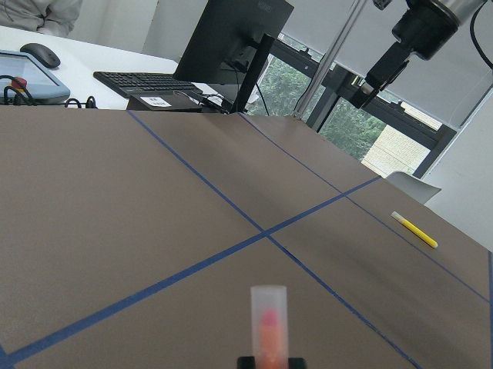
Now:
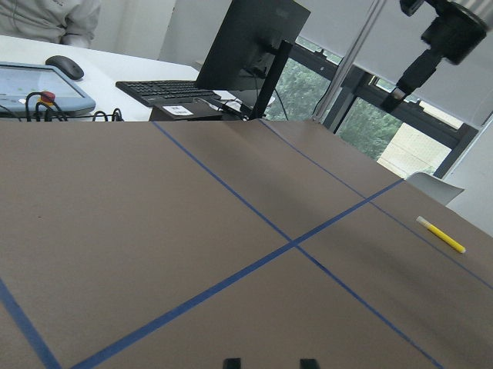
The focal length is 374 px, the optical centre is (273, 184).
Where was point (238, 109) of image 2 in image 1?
[219, 104]
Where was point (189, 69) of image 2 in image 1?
[172, 63]
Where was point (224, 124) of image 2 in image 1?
[203, 117]
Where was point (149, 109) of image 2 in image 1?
[126, 100]
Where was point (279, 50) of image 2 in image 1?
[260, 44]
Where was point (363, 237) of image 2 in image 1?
[337, 230]
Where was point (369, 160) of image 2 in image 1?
[349, 157]
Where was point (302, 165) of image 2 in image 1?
[279, 159]
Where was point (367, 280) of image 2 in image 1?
[338, 272]
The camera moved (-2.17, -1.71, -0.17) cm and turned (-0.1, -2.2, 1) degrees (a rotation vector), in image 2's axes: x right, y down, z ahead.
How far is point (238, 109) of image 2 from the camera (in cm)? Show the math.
Same point in image 1: (219, 104)
Lens distortion: small
With the camera's turn undone = (219, 104) rotated by (0.1, 2.2, -1) degrees = (232, 105)
Shift in x = 232 - 238 = -6 px, too small to triangulate
Estimated depth: about 129.2 cm
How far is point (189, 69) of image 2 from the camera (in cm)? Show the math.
Same point in image 1: (172, 63)
Lens distortion: small
With the camera's turn undone = (172, 63) rotated by (0.1, 2.2, -1) degrees = (185, 65)
Shift in x = 185 - 189 = -4 px, too small to triangulate
Estimated depth: about 157.2 cm
